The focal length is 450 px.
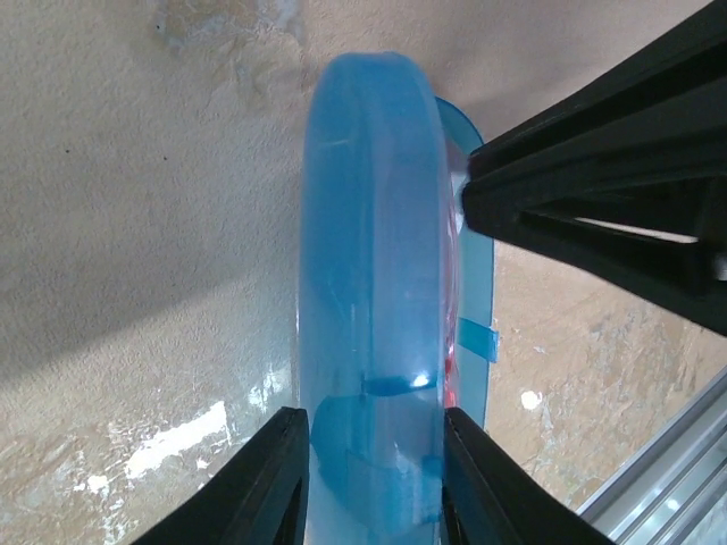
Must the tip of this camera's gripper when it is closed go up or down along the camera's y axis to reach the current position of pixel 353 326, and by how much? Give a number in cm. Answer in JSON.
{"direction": "up", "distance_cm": 2.3}

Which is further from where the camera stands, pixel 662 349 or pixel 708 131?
pixel 662 349

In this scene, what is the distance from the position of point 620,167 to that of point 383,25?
9.0cm

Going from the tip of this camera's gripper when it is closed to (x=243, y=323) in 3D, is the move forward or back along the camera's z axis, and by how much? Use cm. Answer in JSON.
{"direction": "forward", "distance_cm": 4.3}

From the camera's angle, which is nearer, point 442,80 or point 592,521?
point 442,80

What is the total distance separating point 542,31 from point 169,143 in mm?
149

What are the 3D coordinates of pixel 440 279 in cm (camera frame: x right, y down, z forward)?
(1.5, 0.1, 8.8)

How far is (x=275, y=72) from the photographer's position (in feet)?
0.43

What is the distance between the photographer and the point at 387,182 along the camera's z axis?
0.276ft

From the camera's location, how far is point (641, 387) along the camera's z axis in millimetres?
254

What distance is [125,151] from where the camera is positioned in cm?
11.6

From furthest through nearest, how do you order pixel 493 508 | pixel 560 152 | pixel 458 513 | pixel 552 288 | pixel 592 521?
pixel 592 521 > pixel 552 288 > pixel 560 152 > pixel 458 513 > pixel 493 508

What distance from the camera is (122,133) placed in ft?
0.38

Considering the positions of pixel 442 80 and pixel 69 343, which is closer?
pixel 69 343

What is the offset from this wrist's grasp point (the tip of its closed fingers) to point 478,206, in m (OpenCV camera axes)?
(0.030, -0.053, 0.028)

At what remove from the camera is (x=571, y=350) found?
218mm

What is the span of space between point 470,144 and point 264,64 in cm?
7.2

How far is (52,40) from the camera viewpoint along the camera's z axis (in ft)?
0.34

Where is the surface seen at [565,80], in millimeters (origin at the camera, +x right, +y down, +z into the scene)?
(84, -82, 185)

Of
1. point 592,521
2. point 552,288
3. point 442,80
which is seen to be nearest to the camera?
point 442,80

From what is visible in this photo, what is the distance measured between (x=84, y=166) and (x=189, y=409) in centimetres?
7.5

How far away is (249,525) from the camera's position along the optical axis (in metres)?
0.06

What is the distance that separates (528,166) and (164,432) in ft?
0.42

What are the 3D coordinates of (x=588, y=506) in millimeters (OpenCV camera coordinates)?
(128, 133, 250)

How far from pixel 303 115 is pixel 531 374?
6.02 inches

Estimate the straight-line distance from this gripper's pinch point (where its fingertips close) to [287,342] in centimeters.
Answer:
5.9

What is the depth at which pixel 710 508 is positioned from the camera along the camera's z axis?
1.051ft
